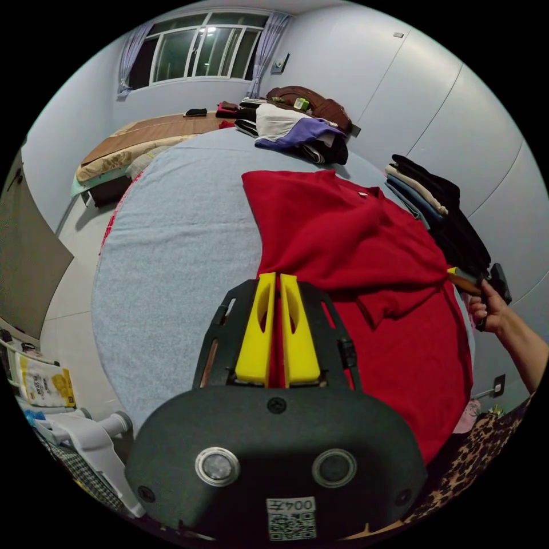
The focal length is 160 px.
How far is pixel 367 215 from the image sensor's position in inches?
10.61

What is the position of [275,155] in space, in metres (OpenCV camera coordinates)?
(-0.005, -0.379, 0.403)

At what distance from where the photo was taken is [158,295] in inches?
6.23

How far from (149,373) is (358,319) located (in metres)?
0.27

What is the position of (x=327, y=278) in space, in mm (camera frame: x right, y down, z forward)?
(67, -2, 209)

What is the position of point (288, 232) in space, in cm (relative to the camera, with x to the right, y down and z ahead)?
(1.6, -7.0, 22.8)

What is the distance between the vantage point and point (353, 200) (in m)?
0.36

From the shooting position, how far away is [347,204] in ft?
1.00

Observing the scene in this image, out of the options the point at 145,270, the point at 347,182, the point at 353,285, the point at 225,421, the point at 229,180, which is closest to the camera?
the point at 225,421

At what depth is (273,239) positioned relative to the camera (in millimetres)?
216

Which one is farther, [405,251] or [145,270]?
[405,251]

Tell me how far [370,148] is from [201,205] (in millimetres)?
1503

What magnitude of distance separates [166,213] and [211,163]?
0.19 metres

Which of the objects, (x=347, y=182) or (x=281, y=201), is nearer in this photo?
(x=281, y=201)

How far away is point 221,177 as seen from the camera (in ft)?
0.93

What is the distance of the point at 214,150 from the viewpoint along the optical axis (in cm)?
33.7

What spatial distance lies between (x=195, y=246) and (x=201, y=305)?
84mm

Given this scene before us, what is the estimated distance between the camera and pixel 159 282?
16.5 cm

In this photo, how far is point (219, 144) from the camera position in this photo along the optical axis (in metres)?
0.36

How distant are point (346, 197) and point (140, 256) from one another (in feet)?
1.42

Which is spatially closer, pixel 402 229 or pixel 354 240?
pixel 354 240

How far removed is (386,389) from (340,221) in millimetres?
273

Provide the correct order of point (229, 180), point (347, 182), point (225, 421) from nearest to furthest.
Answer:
point (225, 421) < point (229, 180) < point (347, 182)
